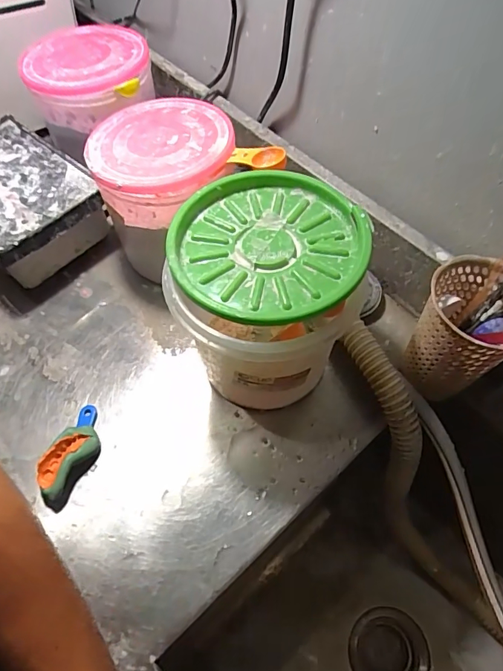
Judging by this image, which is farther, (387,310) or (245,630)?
(245,630)

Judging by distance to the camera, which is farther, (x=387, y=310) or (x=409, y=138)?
(x=387, y=310)

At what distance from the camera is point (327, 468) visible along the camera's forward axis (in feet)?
1.549

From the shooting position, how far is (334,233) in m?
0.407

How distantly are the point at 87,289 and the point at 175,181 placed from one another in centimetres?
21.5

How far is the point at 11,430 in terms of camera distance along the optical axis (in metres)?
0.489

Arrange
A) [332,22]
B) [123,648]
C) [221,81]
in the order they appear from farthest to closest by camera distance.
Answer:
[221,81] > [332,22] > [123,648]

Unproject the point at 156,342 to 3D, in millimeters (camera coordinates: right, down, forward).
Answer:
(-114, 8, 551)

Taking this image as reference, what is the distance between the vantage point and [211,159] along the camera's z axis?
0.456 m

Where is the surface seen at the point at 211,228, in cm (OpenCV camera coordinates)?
(-3.7, -9.8, 41.9)

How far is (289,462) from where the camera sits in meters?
0.480

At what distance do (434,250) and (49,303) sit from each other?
46.0 cm

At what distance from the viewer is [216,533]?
44.0 cm

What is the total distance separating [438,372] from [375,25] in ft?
1.066

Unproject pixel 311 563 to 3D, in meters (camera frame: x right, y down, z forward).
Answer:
(0.090, 0.347, 0.696)

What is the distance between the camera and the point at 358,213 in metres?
0.401

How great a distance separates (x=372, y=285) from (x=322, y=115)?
0.209m

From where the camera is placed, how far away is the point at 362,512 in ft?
2.554

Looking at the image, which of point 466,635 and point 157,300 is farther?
point 466,635

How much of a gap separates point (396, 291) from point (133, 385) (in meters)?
0.333

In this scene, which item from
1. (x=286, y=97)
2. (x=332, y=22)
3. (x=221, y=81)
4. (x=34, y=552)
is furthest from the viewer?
(x=221, y=81)

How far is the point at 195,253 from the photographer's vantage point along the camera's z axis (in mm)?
404

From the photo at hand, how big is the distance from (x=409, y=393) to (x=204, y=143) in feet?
1.096
